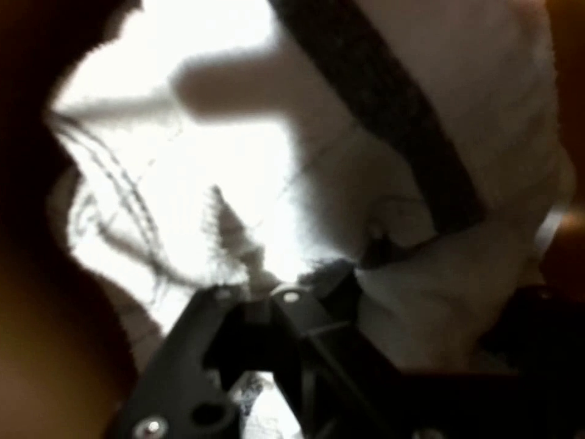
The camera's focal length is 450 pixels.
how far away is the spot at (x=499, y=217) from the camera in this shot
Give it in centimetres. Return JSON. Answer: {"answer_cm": 11.7}
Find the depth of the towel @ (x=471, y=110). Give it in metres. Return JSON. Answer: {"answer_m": 0.102}
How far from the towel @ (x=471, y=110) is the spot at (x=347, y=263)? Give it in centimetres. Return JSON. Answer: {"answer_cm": 5.0}
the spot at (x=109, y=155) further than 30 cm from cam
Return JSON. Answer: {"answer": false}
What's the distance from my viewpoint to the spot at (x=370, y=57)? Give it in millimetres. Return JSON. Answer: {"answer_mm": 102}
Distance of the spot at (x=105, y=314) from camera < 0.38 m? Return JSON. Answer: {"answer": true}
